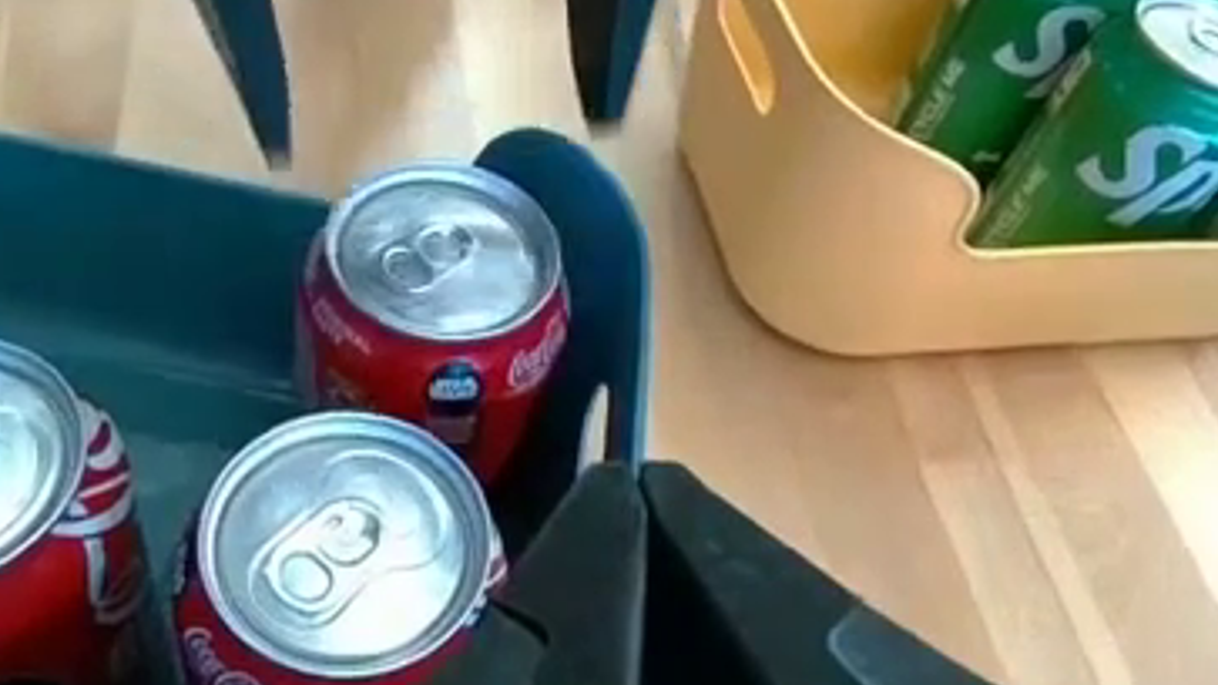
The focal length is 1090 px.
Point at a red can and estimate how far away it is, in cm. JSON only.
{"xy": [431, 277], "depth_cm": 24.7}
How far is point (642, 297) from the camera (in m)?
0.259
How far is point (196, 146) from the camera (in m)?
0.429
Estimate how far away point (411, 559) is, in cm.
20.2
